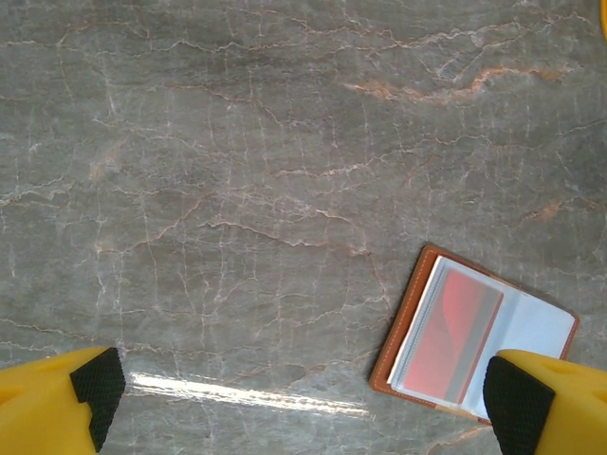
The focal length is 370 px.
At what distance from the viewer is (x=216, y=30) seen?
0.203 m

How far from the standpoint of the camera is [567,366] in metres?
0.079

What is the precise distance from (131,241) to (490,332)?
246 mm

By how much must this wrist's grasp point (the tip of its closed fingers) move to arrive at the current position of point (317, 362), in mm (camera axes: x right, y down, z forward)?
(11, 52, 146)

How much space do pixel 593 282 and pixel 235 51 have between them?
32.4 centimetres

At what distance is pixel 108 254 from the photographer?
19.9 centimetres

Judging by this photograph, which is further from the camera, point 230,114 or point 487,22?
point 487,22

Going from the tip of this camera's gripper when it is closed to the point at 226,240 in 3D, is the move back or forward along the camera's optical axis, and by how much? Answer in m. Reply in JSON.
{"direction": "forward", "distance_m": 0.122}

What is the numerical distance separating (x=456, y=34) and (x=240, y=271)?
0.684ft

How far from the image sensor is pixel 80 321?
199 millimetres

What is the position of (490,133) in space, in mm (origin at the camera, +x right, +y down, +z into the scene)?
(134, -67, 259)

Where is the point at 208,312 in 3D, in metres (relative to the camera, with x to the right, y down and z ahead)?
(-0.053, 0.049, 0.217)

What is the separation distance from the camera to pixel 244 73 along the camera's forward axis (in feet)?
0.687

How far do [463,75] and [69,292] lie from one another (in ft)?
0.900

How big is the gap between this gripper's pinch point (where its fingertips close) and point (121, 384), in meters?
0.047

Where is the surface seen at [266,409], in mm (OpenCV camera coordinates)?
(-21, 114, 234)

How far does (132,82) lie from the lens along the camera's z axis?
19.4cm

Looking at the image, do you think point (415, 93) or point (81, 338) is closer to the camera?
point (81, 338)

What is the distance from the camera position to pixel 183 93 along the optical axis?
202mm

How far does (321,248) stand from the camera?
23.3cm

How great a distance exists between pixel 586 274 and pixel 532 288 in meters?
0.056

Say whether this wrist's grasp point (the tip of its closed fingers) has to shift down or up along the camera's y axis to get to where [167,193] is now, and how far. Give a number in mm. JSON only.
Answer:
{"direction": "up", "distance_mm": 54}

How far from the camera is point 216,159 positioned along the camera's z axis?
0.210 meters

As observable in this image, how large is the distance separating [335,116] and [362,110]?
19mm

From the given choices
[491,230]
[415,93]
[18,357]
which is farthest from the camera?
[491,230]

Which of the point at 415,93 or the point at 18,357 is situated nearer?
the point at 18,357

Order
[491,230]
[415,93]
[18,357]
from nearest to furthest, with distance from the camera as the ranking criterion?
[18,357] < [415,93] < [491,230]
